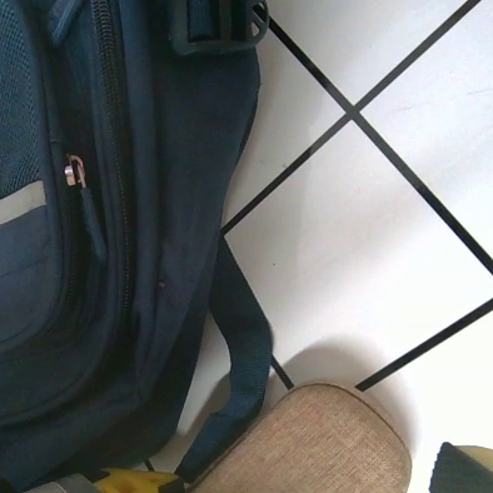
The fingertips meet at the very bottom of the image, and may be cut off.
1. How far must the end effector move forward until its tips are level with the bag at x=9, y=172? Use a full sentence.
Along the tool axis, the bag at x=9, y=172 sits beyond the tool tip by 12.9 centimetres.
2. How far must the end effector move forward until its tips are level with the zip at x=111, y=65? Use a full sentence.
Along the tool axis, the zip at x=111, y=65 sits beyond the tool tip by 13.9 centimetres.
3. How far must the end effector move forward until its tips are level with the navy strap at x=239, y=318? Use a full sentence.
Along the tool axis, the navy strap at x=239, y=318 sits beyond the tool tip by 14.8 centimetres.
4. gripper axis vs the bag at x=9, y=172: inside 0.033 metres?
no
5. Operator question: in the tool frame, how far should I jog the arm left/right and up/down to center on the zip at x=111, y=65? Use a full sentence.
The in-plane displacement from the gripper axis to the zip at x=111, y=65 amounts to 2.9 centimetres left and 6.6 centimetres up.
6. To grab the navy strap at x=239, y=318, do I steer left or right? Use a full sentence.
Relative to my fingers, the navy strap at x=239, y=318 is on my right.
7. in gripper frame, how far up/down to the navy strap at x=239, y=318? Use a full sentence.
The gripper's vertical error to the navy strap at x=239, y=318, expressed in its own frame, is 5.0 centimetres down.
